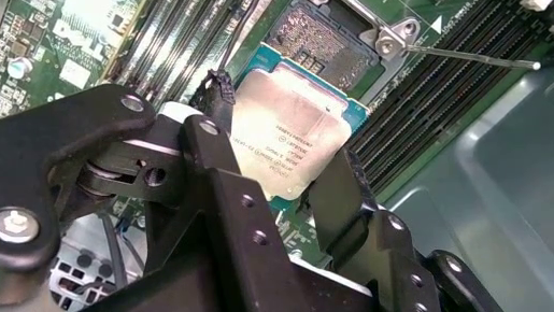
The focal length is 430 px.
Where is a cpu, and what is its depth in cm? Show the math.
Location: (304, 131)
Edge pixels: (236, 99), (330, 160)
Span in the image = √((330 - 236)² + (160 - 99)²) = 112 px
Real span ≈ 4.2 cm
Distance = focal length × real span / span in the image = 430 × 4.2 / 112 = 16.1 cm
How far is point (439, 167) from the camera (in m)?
0.23
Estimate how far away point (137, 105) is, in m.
0.11
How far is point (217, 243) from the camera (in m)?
0.08
